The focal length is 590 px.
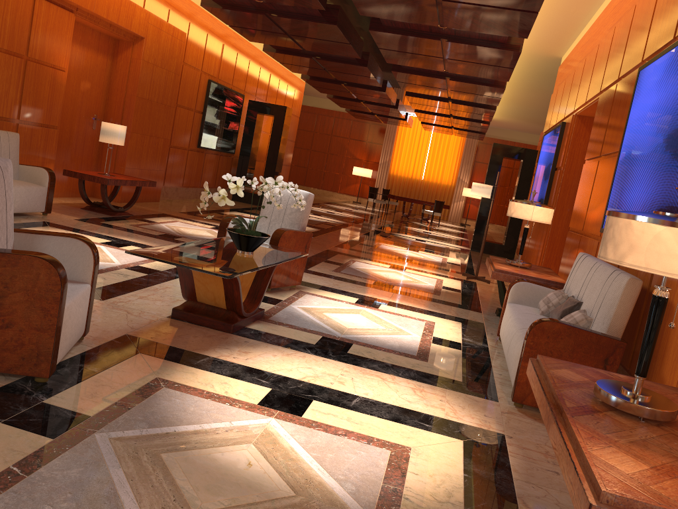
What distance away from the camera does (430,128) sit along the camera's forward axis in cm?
2089

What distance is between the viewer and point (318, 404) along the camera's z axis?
3.10m

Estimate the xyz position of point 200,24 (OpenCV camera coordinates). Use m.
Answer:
(-2.73, -4.09, 11.60)

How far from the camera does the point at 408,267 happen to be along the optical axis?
29.0 feet

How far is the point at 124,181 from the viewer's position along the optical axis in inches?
322

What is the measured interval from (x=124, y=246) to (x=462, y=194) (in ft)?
62.9

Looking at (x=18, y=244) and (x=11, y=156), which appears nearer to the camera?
(x=18, y=244)

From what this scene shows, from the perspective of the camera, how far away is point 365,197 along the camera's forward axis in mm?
25573

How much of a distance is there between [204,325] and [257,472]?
1861 millimetres

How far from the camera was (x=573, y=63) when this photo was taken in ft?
31.3

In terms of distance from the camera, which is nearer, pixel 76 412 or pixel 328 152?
pixel 76 412

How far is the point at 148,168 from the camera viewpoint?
10.5 meters

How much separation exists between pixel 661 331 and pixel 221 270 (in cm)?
267

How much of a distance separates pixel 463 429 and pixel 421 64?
807 centimetres

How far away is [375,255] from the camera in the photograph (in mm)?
9451

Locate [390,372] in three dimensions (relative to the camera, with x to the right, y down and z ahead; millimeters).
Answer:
(337, 925, 3849)

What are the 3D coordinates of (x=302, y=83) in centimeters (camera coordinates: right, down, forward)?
(-117, -478, 1898)

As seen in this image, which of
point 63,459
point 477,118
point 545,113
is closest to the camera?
point 63,459

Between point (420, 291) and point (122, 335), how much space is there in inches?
162

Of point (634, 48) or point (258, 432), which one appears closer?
point (258, 432)

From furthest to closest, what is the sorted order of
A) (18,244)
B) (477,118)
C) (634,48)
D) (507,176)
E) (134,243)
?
(507,176) → (477,118) → (134,243) → (634,48) → (18,244)

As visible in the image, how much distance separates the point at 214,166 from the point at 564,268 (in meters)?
8.98

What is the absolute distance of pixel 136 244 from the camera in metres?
6.53
